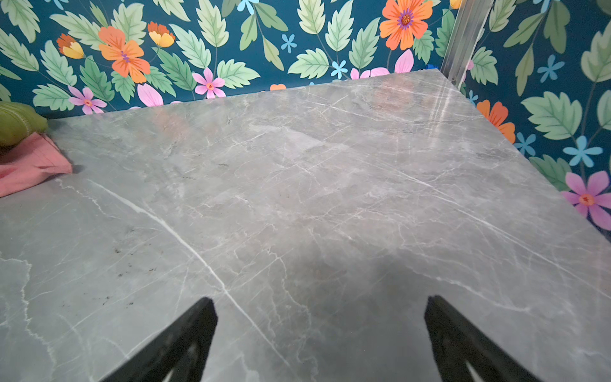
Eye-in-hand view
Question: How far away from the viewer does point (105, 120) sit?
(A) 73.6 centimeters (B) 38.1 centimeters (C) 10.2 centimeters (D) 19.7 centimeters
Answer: B

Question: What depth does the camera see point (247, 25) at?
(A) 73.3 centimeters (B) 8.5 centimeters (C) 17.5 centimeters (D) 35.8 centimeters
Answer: D

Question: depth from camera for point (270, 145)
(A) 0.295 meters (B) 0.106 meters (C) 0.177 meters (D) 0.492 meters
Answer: A

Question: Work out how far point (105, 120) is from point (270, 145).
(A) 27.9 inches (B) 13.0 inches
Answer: B

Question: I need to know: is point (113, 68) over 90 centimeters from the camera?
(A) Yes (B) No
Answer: B

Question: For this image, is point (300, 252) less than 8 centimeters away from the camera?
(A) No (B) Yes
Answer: A

